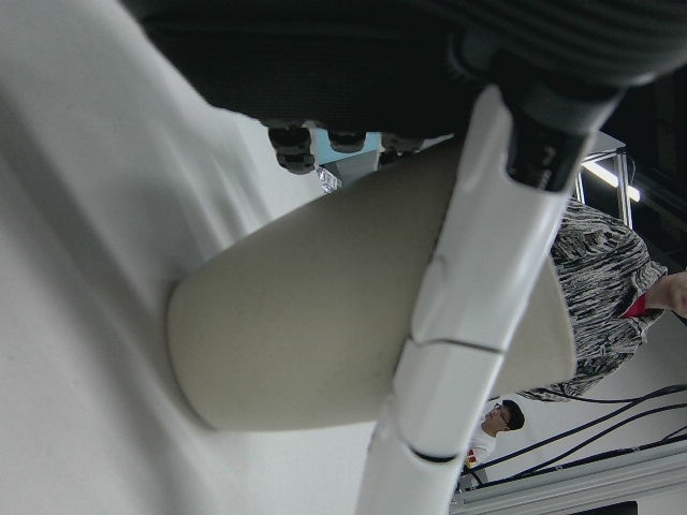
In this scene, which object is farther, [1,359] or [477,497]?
[477,497]

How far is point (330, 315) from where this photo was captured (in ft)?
0.38

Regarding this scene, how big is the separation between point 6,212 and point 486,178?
0.319 feet

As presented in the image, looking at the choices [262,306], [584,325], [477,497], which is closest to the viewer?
[262,306]

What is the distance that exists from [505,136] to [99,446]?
0.10 meters

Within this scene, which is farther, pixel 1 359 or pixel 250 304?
pixel 250 304

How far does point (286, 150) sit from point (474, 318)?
0.10 metres

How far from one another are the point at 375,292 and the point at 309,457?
0.15 metres

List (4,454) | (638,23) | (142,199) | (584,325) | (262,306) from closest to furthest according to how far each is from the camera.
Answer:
(638,23)
(4,454)
(262,306)
(142,199)
(584,325)

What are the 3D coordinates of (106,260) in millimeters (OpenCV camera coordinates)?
(-63, 1, 132)

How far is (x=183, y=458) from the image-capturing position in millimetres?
138

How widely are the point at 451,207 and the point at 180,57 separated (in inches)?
2.16

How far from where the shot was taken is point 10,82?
0.12 metres

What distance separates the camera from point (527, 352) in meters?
0.11

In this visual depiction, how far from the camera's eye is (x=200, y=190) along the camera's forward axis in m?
0.21

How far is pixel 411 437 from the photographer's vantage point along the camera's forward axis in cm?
10.1

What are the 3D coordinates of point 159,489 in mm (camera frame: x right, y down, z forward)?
(-47, 59, 124)

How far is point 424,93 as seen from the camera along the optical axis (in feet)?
0.30

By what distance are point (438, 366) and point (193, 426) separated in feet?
0.29

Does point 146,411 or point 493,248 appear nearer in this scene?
point 493,248

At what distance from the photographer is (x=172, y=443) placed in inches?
5.32

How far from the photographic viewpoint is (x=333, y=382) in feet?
0.39

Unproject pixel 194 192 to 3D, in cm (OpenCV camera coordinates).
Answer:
(-6.1, -2.6, 20.1)
